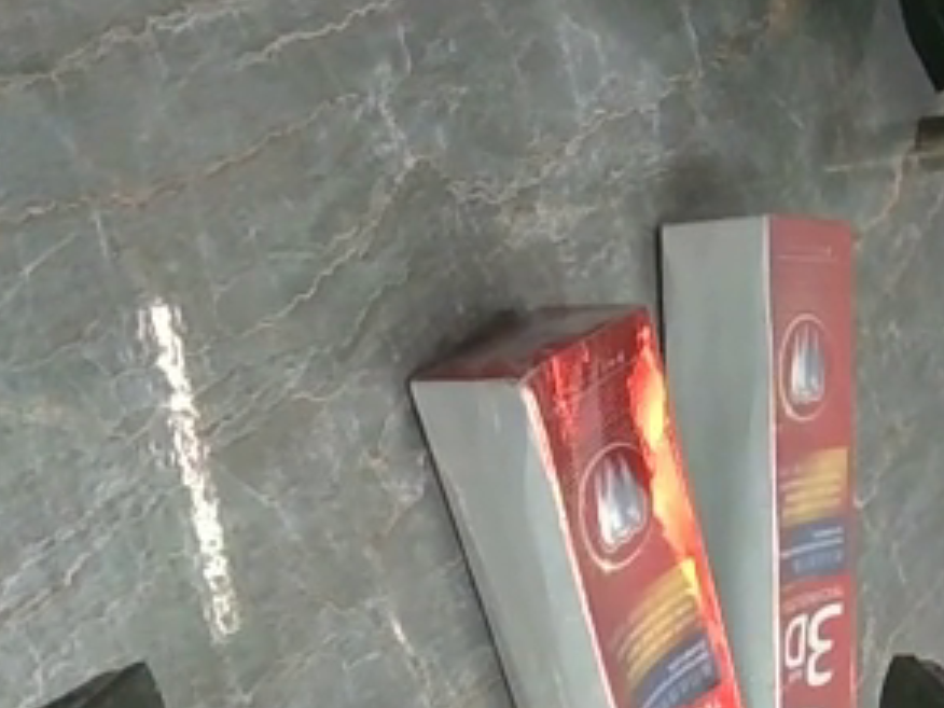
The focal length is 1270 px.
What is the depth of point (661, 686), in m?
0.37
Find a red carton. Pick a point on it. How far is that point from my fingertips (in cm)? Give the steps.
Where the fingertips would meet: pixel (518, 693), depth ≈ 14.9 cm
Red carton: pixel (547, 425), depth ≈ 31.7 cm
Ahead = object depth − fingertip depth = 31.7 − 14.9 = 16.8 cm
Right of the fingertips ≈ 0.5 cm
Down from the fingertips ≈ -4.6 cm
Total distance = √(ahead² + right² + down²) = √(16.8² + 0.5² + (-4.6)²) = 17.4 cm
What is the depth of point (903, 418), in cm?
56.3
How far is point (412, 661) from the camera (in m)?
0.34
